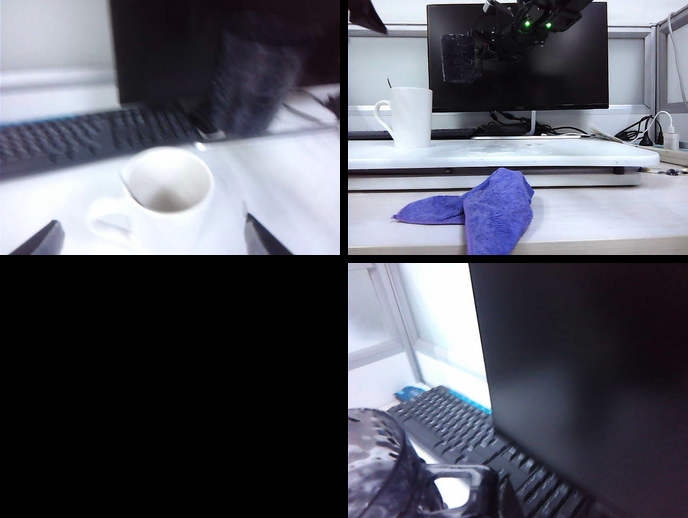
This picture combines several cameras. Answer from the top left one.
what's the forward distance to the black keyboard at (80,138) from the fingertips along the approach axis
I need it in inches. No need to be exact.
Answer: 11
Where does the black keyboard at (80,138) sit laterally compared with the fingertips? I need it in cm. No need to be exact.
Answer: 16 to the left
